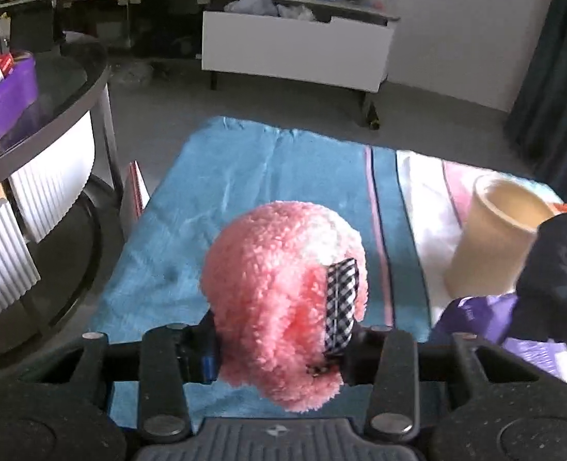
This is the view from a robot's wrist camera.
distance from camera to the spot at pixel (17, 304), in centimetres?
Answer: 65.4cm
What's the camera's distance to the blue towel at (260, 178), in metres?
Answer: 0.446m
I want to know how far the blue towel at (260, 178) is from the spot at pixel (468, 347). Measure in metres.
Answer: 0.379m
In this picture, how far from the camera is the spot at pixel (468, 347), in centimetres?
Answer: 8.5cm
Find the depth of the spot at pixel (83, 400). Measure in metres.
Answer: 0.062m
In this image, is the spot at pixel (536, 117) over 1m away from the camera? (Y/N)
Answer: Y
